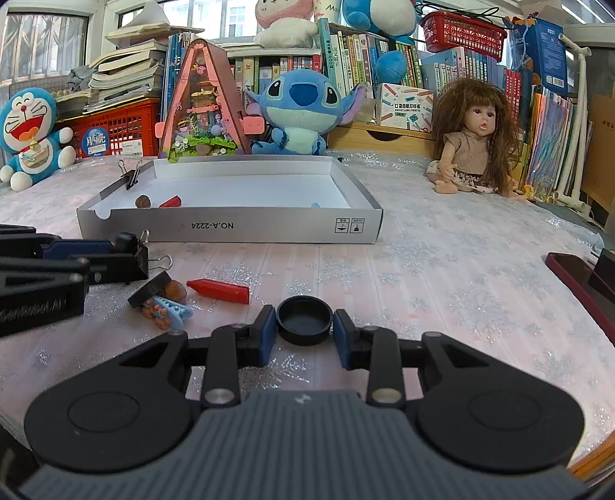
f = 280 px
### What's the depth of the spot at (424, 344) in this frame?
8.1cm, roughly.

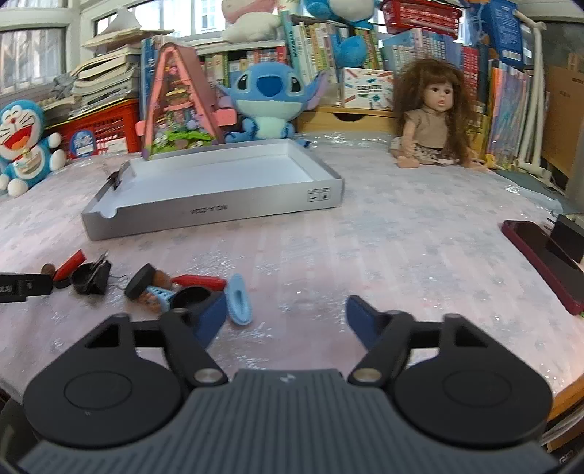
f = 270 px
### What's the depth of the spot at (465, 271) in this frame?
21.5cm, roughly.

